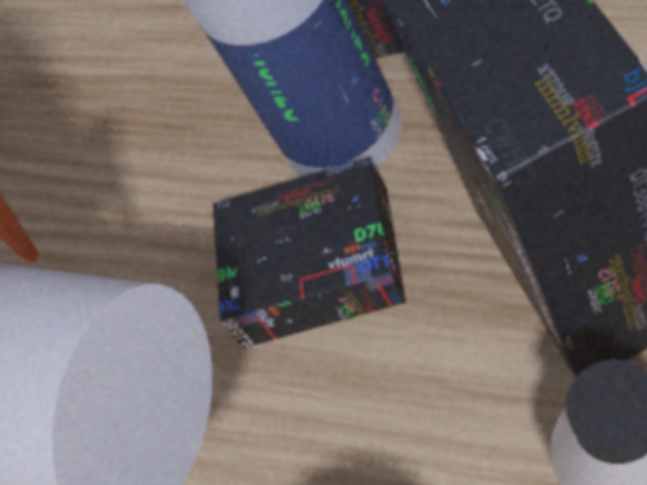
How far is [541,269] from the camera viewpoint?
433 millimetres

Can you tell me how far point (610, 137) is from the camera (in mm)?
389

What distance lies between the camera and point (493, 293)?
21.60 inches

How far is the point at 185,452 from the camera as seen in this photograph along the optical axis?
0.396m

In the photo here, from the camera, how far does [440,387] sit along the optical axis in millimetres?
534
